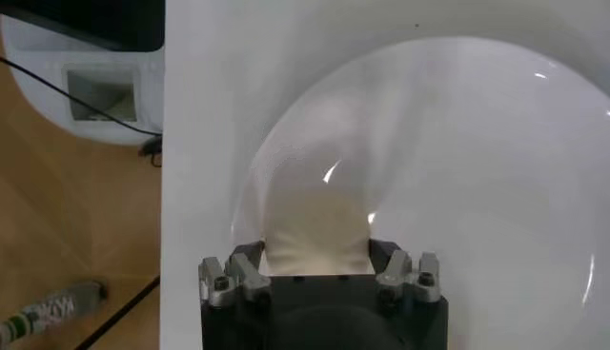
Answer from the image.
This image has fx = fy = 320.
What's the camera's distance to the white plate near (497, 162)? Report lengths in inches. 9.7 inches
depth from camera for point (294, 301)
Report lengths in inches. 5.8 inches
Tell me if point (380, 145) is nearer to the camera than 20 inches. yes
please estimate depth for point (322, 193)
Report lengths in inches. 9.5 inches
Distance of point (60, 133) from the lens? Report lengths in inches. 41.0 inches
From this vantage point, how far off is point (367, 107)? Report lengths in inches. 9.4 inches
